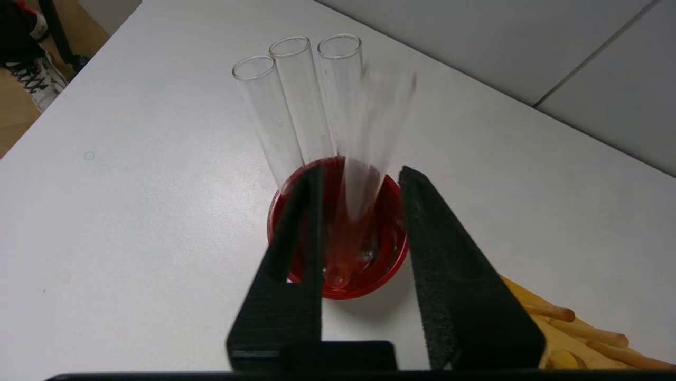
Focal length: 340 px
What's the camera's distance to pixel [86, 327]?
10.5 in
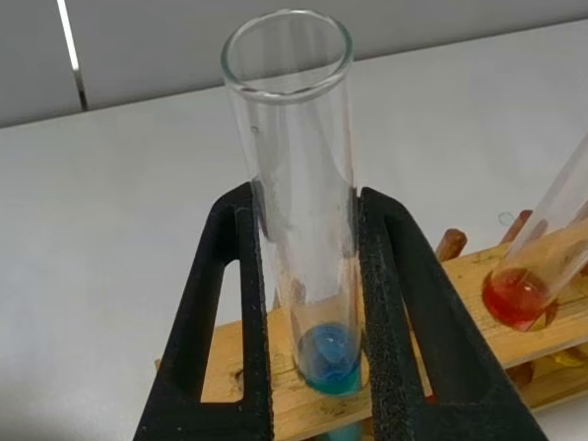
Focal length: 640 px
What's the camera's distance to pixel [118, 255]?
11.4 in
